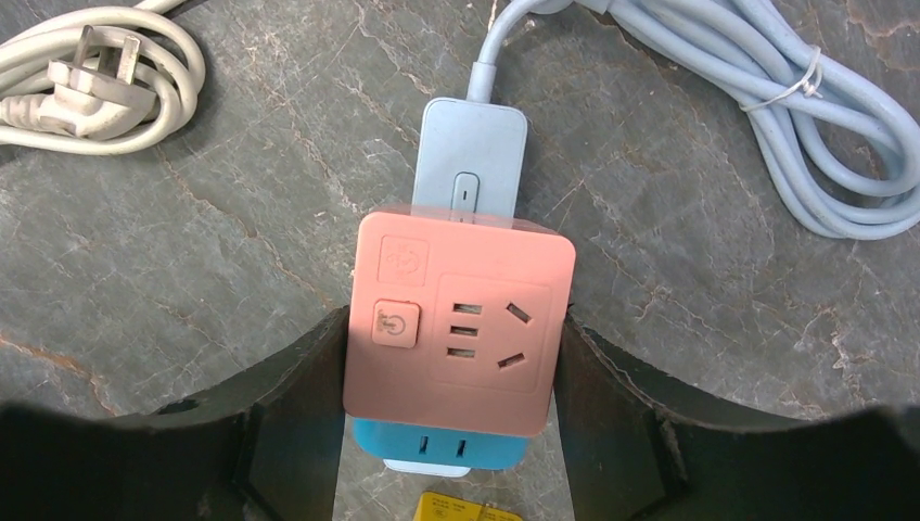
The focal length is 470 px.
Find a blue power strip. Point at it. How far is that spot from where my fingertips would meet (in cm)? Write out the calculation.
Where the fingertips would meet: at (452, 315), depth ≈ 15.0 cm
Blue power strip: at (400, 442), depth ≈ 15.6 cm
Forward = object depth − fingertip depth = 15.6 − 15.0 = 0.6 cm
Right of the fingertips ≈ -1.7 cm
Down from the fingertips ≈ 4.3 cm
Straight-line distance = √(forward² + right² + down²) = √(0.6² + (-1.7)² + 4.3²) = 4.7 cm
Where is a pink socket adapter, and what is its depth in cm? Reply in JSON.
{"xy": [461, 271], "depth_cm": 13.6}
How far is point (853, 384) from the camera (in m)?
0.249
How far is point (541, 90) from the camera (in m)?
0.216
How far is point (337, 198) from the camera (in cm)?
22.5
